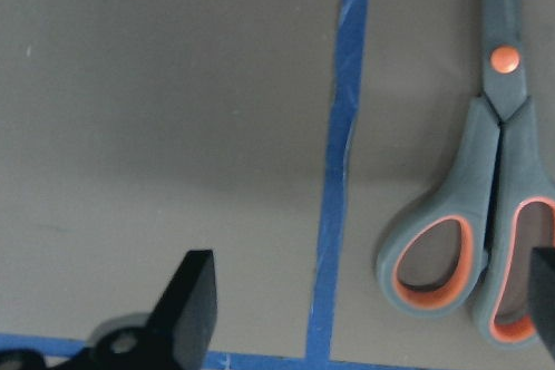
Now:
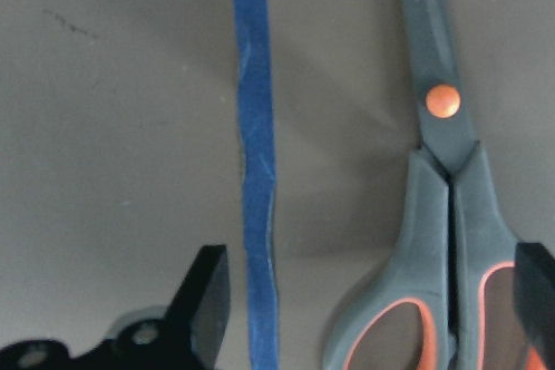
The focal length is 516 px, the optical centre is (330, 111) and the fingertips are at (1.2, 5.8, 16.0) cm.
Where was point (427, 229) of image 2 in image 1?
[477, 162]
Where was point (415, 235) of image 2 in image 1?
[466, 166]
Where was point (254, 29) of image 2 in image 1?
out of view
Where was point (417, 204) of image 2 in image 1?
[471, 141]
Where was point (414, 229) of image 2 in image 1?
[466, 161]
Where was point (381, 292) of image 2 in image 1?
[433, 209]
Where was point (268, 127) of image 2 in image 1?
[357, 65]
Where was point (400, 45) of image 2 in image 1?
[475, 9]
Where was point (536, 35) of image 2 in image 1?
out of view
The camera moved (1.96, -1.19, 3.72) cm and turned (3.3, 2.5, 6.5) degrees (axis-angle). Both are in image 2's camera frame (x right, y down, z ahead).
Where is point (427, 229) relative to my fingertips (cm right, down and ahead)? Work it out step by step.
In image 1: (477, 162)
Lens distortion: small
Without the rotation = (477, 162) rotated by (-3.3, -2.5, -6.5) degrees = (460, 176)
Disparity in y = 176 − 229 = -53 px
Pixels from centre = 176 − 111 = 65 px
Depth = (focal length × move down − pixels from centre × move ahead) / disparity = (516 × (-1.19) − 65 × 3.72) / (-53) = (-614.04 − 241.8) / (-53) = -855.84 / (-53) = 16.1 cm
Right of the camera = (x − centre x) × depth / focal length = (427 − 330) × 16.1 / 516 = 3.0 cm
Down from the camera = (y − centre y) × depth / focal length = (229 − 111) × 16.1 / 516 = 3.7 cm
Offset = (right, down, depth) − fingertips = (3.0, 3.7, 16.1) − (1.2, 5.8, 16.0) = (1.8, -2.1, 0.1) cm
Between the fingers? no
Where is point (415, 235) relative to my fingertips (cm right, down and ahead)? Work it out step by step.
In image 1: (466, 166)
Lens distortion: small
Without the rotation = (466, 166) rotated by (-3.3, -2.5, -6.5) degrees = (450, 181)
Disparity in y = 181 − 235 = -54 px
Pixels from centre = 181 − 111 = 70 px
Depth = (focal length × move down − pixels from centre × move ahead) / disparity = (516 × (-1.19) − 70 × 3.72) / (-54) = (-614.04 − 260.4) / (-54) = -874.44 / (-54) = 16.2 cm
Right of the camera = (x − centre x) × depth / focal length = (415 − 330) × 16.2 / 516 = 2.7 cm
Down from the camera = (y − centre y) × depth / focal length = (235 − 111) × 16.2 / 516 = 3.9 cm
Offset = (right, down, depth) − fingertips = (2.7, 3.9, 16.2) − (1.2, 5.8, 16.0) = (1.5, -1.9, 0.2) cm
Between the fingers? no
